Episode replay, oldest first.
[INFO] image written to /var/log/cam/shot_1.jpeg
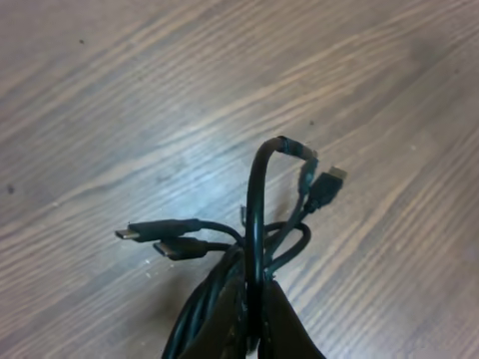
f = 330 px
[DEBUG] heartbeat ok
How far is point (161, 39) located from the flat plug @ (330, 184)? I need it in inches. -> Looks like 8.6 inches.
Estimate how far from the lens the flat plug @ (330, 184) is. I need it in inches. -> About 12.0 inches from the camera.
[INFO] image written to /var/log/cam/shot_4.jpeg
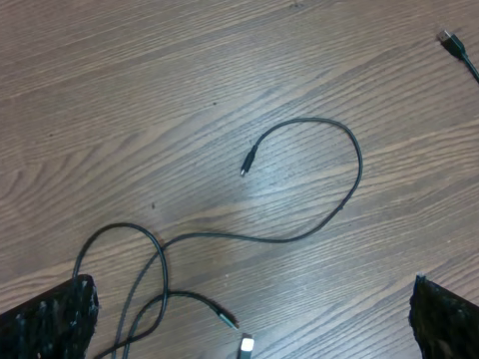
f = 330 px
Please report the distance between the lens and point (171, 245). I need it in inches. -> Roughly 15.8 inches.
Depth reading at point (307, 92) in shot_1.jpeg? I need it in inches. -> About 13.0 inches from the camera.
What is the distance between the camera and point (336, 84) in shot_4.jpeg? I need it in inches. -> The depth is 16.2 inches.
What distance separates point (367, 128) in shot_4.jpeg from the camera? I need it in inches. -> The camera is 16.1 inches from point (367, 128) in shot_4.jpeg.
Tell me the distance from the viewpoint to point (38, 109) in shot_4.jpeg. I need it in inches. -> Maybe 16.2 inches.
